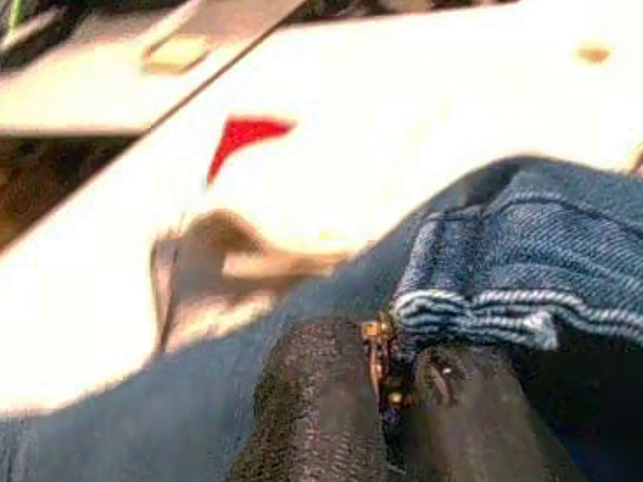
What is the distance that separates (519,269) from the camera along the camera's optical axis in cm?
9.0

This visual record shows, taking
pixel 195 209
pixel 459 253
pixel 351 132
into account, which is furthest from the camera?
pixel 351 132

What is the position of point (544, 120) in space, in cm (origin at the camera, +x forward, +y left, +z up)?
(32.8, -10.2, 5.5)

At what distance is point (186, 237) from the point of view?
28.3cm

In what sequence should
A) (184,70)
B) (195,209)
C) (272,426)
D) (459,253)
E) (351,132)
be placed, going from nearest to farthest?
(272,426) → (459,253) → (195,209) → (351,132) → (184,70)

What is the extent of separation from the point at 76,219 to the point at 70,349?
0.175m

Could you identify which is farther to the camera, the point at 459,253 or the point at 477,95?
the point at 477,95

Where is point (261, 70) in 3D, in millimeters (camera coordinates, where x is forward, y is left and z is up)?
(712, 59, 166)

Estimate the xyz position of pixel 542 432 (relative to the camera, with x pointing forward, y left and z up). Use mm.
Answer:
(70, -22, -19)

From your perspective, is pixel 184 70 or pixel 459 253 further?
pixel 184 70

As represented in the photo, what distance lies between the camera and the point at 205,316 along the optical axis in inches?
11.51

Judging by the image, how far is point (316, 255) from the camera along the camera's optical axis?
27.3 centimetres

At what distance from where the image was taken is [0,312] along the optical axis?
1.718 ft

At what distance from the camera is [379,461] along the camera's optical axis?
6.7 centimetres

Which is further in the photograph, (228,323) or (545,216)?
(228,323)

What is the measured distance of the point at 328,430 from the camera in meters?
0.067

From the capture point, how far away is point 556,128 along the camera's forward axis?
0.319 m

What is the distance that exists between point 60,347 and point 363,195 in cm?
25.7

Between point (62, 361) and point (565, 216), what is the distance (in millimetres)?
408

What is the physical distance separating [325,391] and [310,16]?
2.735ft

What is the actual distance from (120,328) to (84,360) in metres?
0.029

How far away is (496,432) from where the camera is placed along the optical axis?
2.64 inches

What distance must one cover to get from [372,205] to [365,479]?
0.245 metres
